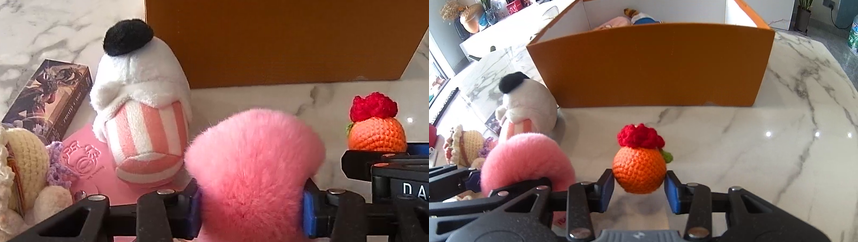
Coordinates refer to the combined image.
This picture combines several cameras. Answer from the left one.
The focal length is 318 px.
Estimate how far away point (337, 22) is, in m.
0.28
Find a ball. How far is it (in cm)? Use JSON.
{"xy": [377, 133], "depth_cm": 19.0}
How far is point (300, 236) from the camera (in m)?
0.12
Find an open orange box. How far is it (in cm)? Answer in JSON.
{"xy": [294, 44], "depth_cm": 28.9}
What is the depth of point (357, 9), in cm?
27.1
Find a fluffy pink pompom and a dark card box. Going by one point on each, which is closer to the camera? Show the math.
Fluffy pink pompom: pixel (252, 172), depth ≈ 12.1 cm
Dark card box: pixel (50, 96), depth ≈ 23.9 cm
Comparison: 12.1 < 23.9
Answer: fluffy pink pompom
